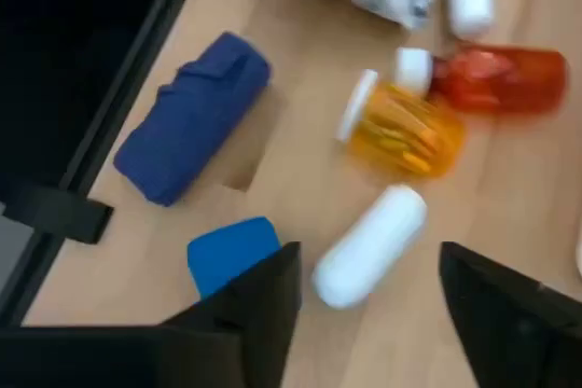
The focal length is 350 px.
Input: Would choosing the red bottle at 493,80 be an error if the request was for whichever of the red bottle at 493,80 and the dark blue bandage roll at 203,104 is further right in the image?
Output: no
Input: If you packed items into a bag while scanning the picture left to right, would the dark blue bandage roll at 203,104 go in after the white tube at 351,268?
Output: no
Input: If this image loads line by line from the top down, which of the red bottle at 493,80 or the white tube at 351,268 appears on screen first?
Output: the red bottle
Input: If a detector's box slid from the white tube at 351,268 onto the red bottle at 493,80 by mistake, did it slide left or right?
Output: right
Input: In pixel coordinates with the origin at the top-left and y increasing downward, which has the smaller y value: the red bottle at 493,80 or the white tube at 351,268?
Output: the red bottle
